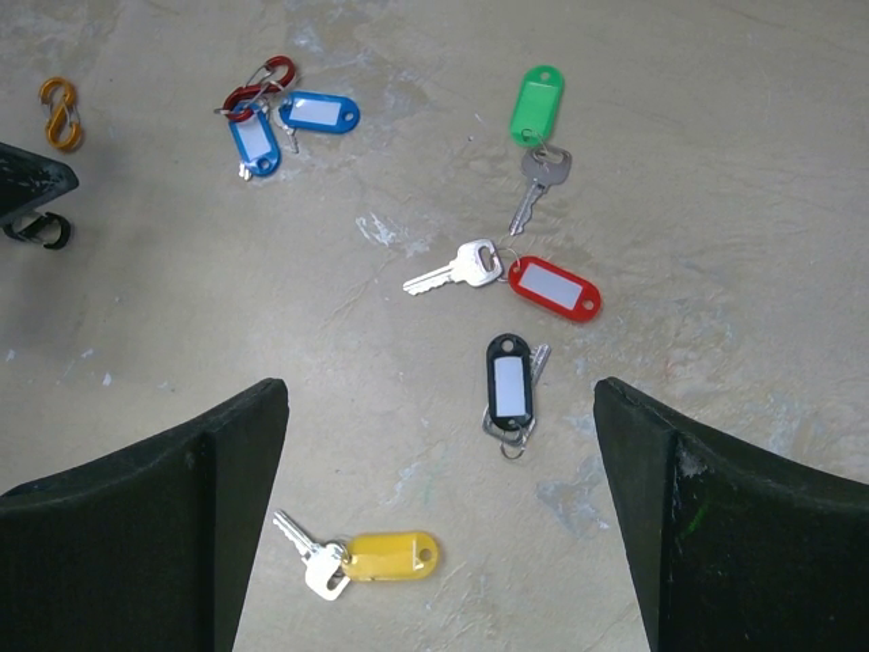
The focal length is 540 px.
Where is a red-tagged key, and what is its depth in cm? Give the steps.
Location: (553, 288)
Edge pixels: (510, 267), (597, 309)
Size in the image = √((597 − 510)² + (309 − 267)²) = 97 px
Actual size ≈ 4.8 cm
Depth = focal length × actual size / size in the image = 540 × 4.8 / 97 = 26.7 cm
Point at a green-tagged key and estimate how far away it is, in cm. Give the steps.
Location: (541, 88)
Edge pixels: (518, 101), (556, 111)
Size in the image = √((556 − 518)² + (111 − 101)²) = 39 px
Actual size ≈ 2.2 cm
Depth = focal length × actual size / size in the image = 540 × 2.2 / 39 = 30.5 cm
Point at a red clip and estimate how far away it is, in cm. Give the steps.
Location: (251, 91)
Edge pixels: (227, 117), (291, 61)
Size in the image = √((291 − 227)² + (117 − 61)²) = 85 px
Actual size ≈ 5.1 cm
Depth = focal length × actual size / size in the image = 540 × 5.1 / 85 = 32.4 cm
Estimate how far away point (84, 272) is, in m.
0.324
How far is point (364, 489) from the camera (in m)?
0.276
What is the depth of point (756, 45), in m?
0.274
